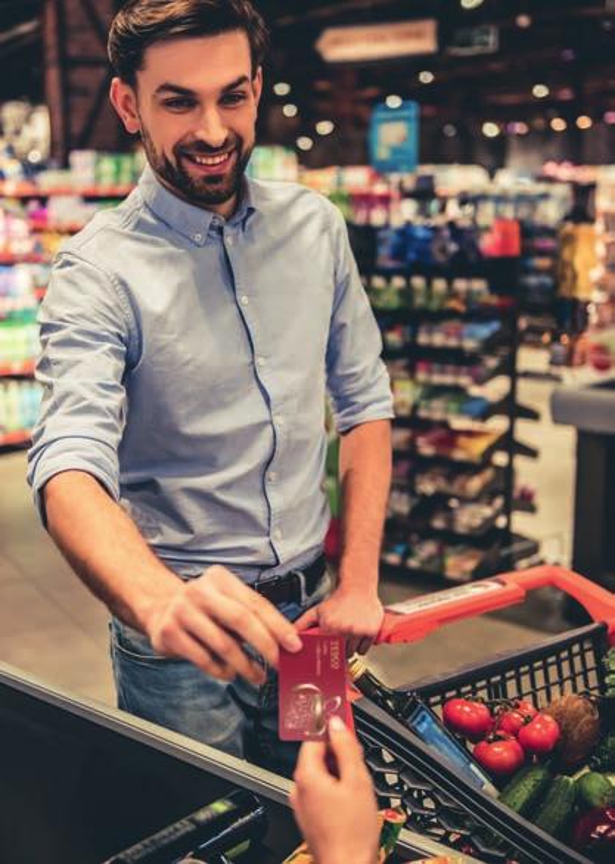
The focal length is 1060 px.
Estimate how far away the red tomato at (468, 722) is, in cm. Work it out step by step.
Endpoints: (442, 719), (493, 719)
Physical size ≈ 8.1 cm
Apparent size = 493 - 442 = 51 px
Distance from the camera = focal length * physical size / apparent size = 1060 * 8.1 / 51 = 168.4 cm
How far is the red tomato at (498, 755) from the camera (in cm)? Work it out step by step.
Endpoints: (473, 755), (525, 755)
Physical size ≈ 7.9 cm
Apparent size = 525 - 473 = 52 px
Distance from the camera = focal length * physical size / apparent size = 1060 * 7.9 / 52 = 161.0 cm
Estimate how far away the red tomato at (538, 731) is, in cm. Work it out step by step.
Endpoints: (517, 733), (560, 733)
Physical size ≈ 6.5 cm
Apparent size = 560 - 517 = 43 px
Distance from the camera = focal length * physical size / apparent size = 1060 * 6.5 / 43 = 160.2 cm
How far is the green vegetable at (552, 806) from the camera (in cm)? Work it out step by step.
Endpoints: (571, 777), (546, 832)
Physical size ≈ 8.6 cm
Apparent size = sqrt((571 - 546)^2 + (832 - 777)^2) = 60 px
Distance from the camera = focal length * physical size / apparent size = 1060 * 8.6 / 60 = 151.9 cm
